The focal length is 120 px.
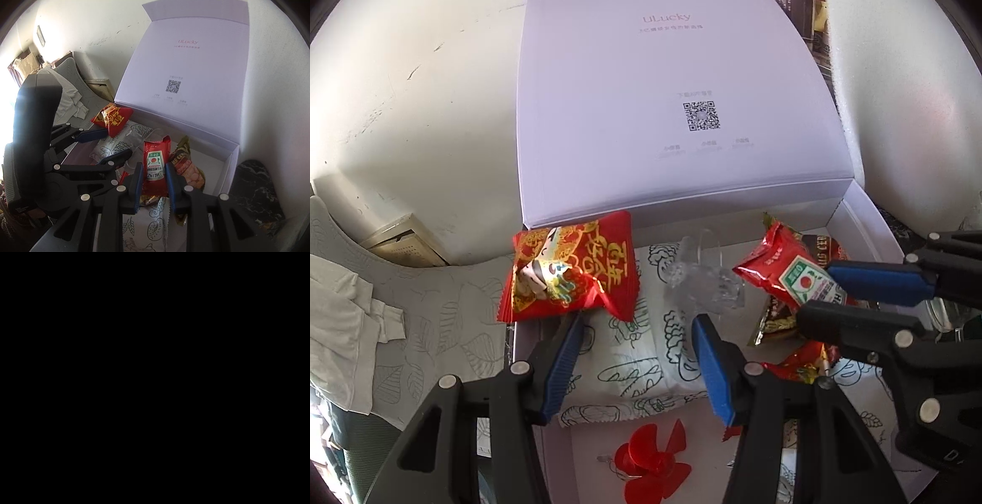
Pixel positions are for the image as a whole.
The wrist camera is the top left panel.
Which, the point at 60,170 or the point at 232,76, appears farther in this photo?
the point at 232,76

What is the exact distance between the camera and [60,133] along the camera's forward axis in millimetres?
133

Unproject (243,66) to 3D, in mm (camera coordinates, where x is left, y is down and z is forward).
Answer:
(-122, -93, 110)

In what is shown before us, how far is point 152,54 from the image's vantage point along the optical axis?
0.179 m

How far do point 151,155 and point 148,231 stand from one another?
3.35 inches

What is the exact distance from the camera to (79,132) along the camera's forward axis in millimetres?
151

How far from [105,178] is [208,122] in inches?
5.35

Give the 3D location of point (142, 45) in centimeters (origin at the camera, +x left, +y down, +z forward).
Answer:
(2.4, -17.9, 19.2)

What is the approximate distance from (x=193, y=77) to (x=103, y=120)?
0.518ft

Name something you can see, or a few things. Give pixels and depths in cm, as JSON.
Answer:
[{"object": "brown-and-gold snack packet", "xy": [187, 168], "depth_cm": 12.0}, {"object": "Heinz ketchup sachet", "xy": [156, 167], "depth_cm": 12.0}, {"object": "open white box", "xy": [229, 164], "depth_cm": 12.7}]

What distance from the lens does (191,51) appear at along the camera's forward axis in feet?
0.479

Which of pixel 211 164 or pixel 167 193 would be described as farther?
pixel 211 164

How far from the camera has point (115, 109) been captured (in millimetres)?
175

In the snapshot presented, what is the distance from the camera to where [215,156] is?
0.543ft

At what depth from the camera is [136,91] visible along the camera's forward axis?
19.1cm

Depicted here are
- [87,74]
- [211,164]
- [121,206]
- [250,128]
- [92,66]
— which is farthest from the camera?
[87,74]

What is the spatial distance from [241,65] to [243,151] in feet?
0.383

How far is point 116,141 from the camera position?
0.170 m
